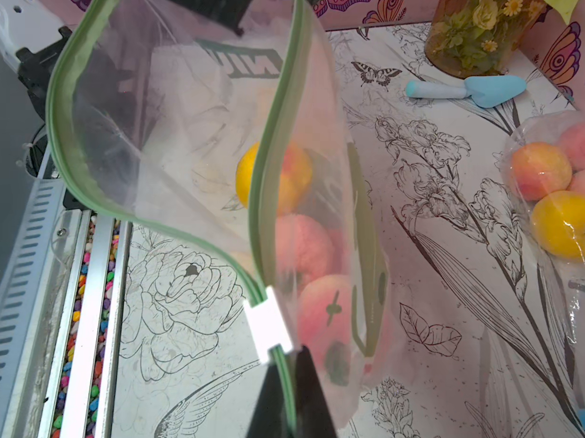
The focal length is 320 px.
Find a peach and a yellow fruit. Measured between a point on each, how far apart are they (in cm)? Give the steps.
Peach: at (541, 169), depth ≈ 38.1 cm
Yellow fruit: at (567, 214), depth ≈ 34.7 cm
Difference across the image ≈ 4.8 cm
Depth difference = 38.1 - 34.7 = 3.4 cm
Total distance = sqrt(difference across the image^2 + depth difference^2) = sqrt(4.8^2 + 3.4^2) = 5.9 cm
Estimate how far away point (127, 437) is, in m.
0.285
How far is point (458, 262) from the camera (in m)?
0.380
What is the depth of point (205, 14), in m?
0.108
